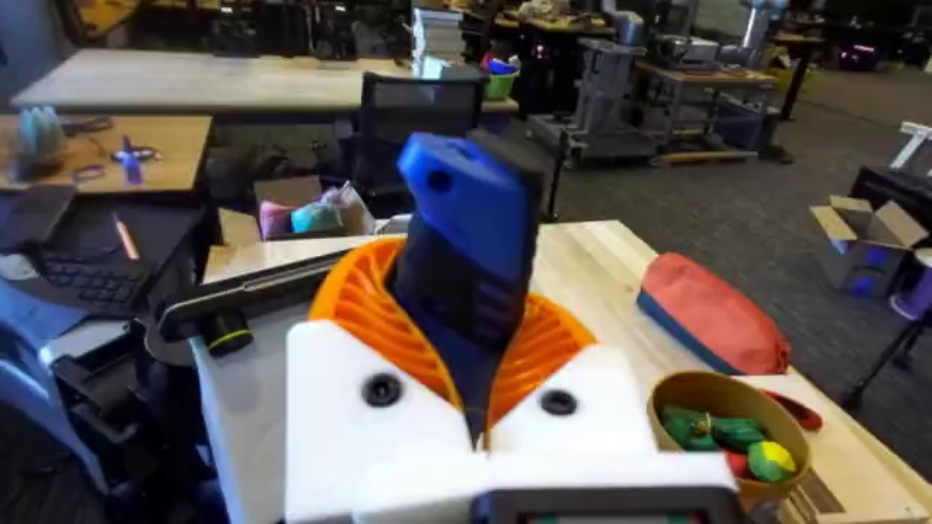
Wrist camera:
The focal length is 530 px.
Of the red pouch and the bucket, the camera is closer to the bucket.
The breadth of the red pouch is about 10.4 cm.
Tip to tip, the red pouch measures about 23.4 cm.
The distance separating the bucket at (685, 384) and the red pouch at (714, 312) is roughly 20.3 cm.
